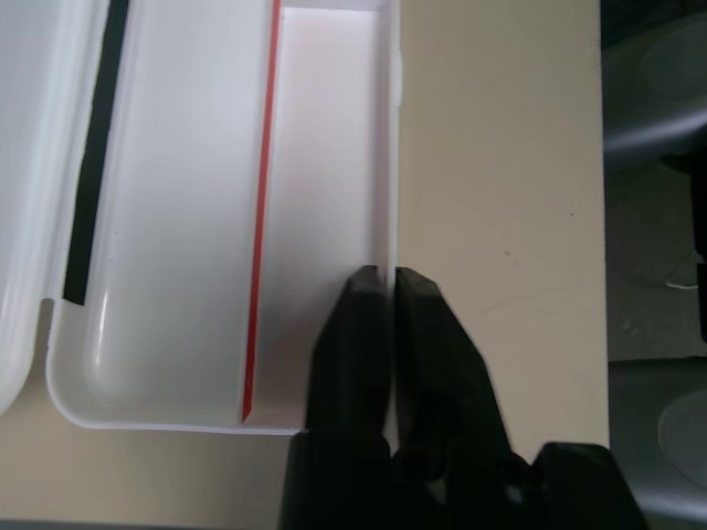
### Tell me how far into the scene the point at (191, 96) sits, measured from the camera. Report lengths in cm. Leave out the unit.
13.6

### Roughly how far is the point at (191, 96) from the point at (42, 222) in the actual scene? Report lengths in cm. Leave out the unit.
5.7

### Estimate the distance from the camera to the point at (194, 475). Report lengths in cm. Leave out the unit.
11.4

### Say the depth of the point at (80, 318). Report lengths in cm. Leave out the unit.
11.9

